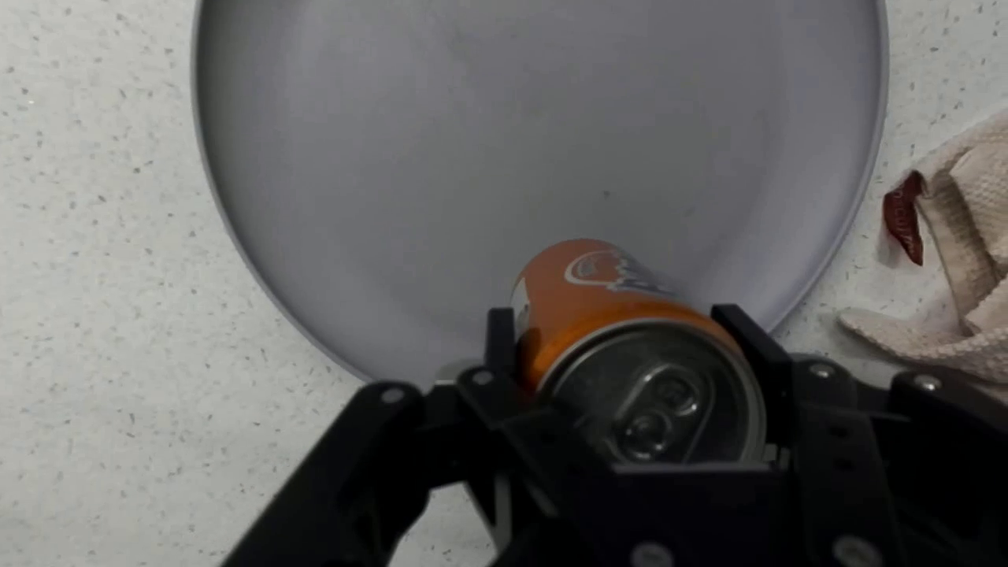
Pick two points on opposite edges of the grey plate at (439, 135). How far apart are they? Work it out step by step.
Real size ≈ 26.1 cm
Edge pixels: (216, 192), (862, 192)
Apparent size = 862 − 216 = 646 px
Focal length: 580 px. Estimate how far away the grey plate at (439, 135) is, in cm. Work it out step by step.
Depth = focal length × real size ÷ apparent size = 580 × 26.1 ÷ 646 = 23.4 cm
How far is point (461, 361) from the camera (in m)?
0.250
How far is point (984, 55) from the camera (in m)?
0.234
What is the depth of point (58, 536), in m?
0.278
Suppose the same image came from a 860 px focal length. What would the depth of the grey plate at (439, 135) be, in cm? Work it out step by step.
Depth = focal length × real size ÷ apparent size = 860 × 26.1 ÷ 646 = 34.7 cm
